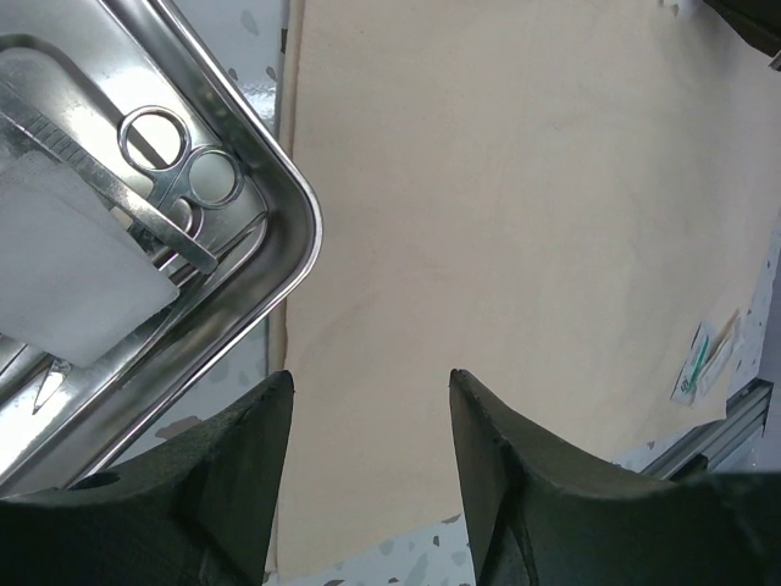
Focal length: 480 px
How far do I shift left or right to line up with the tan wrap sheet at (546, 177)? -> Right: 11.2 centimeters.
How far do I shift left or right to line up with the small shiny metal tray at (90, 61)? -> Left: 10.8 centimeters.
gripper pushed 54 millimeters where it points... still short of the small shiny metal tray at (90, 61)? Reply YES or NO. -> YES.
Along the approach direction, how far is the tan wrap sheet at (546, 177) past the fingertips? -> 20.1 centimeters.
